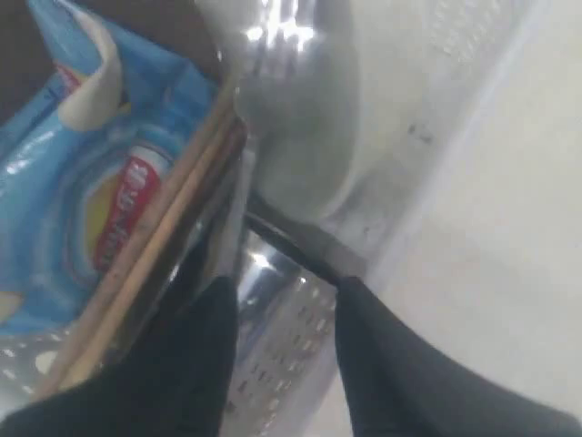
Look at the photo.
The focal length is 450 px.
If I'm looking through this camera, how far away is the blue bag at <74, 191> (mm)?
Roughly 138 millimeters.

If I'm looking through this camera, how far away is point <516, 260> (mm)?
Roughly 203 millimeters.

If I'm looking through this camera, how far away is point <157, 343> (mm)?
Roughly 81 millimeters.

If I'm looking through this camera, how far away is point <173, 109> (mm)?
Roughly 167 millimeters.

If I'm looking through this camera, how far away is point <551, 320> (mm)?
Roughly 198 millimeters.

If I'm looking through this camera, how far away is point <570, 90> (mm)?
Roughly 203 millimeters.

